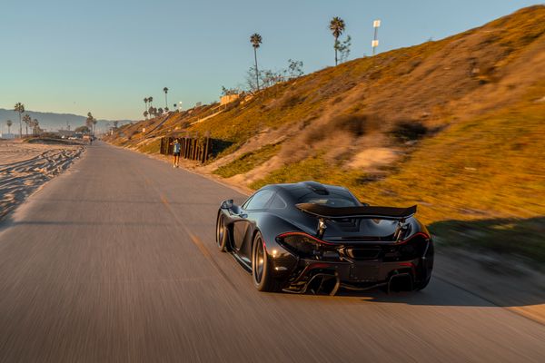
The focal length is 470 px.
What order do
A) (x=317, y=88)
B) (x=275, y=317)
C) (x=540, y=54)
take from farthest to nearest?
(x=317, y=88)
(x=540, y=54)
(x=275, y=317)

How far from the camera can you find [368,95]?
32.0 metres

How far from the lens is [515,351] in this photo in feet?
12.3

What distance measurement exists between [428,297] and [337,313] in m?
1.28

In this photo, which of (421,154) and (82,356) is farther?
(421,154)

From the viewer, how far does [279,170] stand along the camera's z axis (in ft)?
71.5

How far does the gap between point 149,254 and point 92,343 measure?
133 inches

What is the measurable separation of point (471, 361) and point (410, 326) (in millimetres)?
776

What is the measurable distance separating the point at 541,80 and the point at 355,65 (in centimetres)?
3686

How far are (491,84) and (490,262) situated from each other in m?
15.0

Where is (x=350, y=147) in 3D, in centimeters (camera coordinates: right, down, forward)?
(335, -147, 2022)

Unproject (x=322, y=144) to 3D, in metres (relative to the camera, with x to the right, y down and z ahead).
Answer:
(2.50, -1.82, 23.20)

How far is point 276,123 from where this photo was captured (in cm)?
4334

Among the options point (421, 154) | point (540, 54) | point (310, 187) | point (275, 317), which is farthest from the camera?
point (540, 54)

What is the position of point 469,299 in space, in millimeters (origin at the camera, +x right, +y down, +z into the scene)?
(2192, 1311, 5223)

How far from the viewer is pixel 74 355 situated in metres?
3.48

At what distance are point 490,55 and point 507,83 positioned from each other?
5842 millimetres

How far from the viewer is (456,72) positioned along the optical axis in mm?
23828

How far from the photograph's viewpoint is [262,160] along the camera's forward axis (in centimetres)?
2738

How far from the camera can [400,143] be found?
17.5 metres

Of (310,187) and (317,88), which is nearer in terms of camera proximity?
(310,187)

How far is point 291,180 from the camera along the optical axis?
19.1m

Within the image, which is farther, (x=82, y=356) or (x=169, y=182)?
(x=169, y=182)
